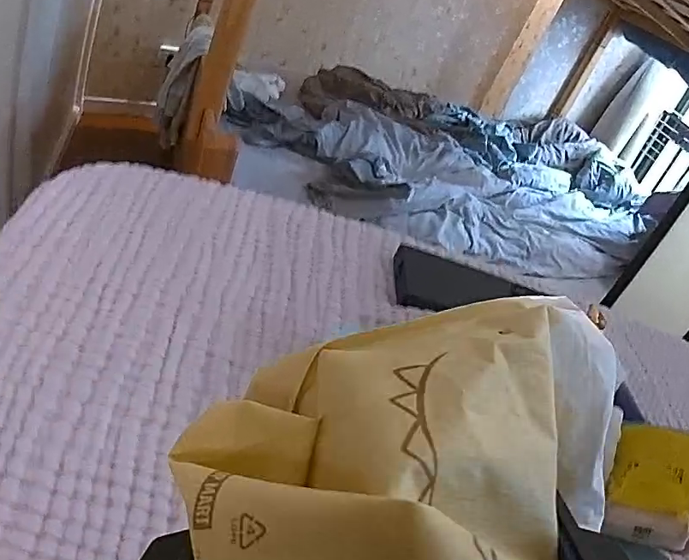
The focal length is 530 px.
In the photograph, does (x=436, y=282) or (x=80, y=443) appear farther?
(x=436, y=282)

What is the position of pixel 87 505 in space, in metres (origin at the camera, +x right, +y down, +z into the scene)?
(-0.108, 0.088, 0.185)

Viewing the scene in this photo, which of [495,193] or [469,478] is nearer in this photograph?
[469,478]

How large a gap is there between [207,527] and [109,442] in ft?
0.516

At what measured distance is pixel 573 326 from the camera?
0.355ft

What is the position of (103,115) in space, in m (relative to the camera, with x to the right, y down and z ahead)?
(-1.194, -0.858, 2.369)

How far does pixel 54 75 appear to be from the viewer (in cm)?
155.6

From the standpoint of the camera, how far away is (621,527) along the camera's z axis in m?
0.228

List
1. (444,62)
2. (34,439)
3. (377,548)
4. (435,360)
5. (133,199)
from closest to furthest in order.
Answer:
(377,548) < (435,360) < (34,439) < (133,199) < (444,62)

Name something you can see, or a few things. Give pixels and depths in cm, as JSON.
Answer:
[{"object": "crumpled yellow paper bag", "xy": [387, 498], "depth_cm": 7.4}, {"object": "lilac quilted table", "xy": [60, 404], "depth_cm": 21.7}]

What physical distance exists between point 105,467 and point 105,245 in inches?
6.32

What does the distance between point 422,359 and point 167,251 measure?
27.3 cm

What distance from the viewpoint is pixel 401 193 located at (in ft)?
4.215

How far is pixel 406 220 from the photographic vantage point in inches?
51.33

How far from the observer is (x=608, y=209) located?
7.221 ft

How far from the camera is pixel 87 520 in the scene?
0.591 ft

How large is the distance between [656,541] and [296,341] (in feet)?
0.767

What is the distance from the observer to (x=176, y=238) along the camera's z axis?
0.345m
